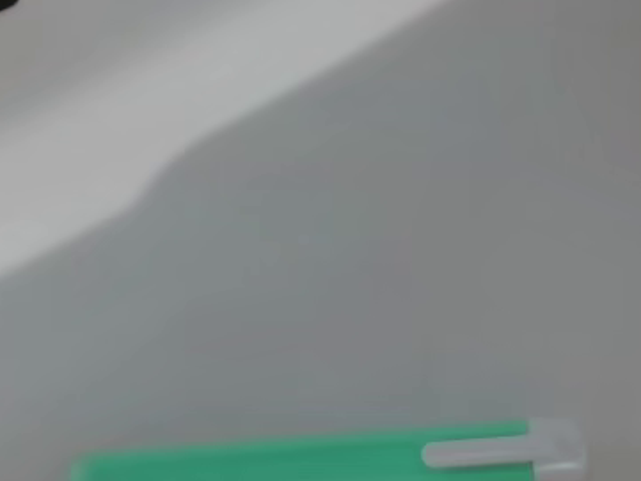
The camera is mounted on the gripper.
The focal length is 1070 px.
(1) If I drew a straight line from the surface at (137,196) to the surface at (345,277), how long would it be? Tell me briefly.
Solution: As the crow flies, the surface at (137,196) to the surface at (345,277) is 66mm.
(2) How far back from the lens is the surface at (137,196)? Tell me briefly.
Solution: In camera coordinates, the surface at (137,196) has a depth of 303mm.
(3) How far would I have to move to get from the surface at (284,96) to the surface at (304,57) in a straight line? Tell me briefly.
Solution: Measured in 3D, the distance from the surface at (284,96) to the surface at (304,57) is 14mm.
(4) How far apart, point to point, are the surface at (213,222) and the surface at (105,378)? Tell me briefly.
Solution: The real-world distance between the surface at (213,222) and the surface at (105,378) is approximately 51mm.
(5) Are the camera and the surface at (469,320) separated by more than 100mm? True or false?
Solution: true
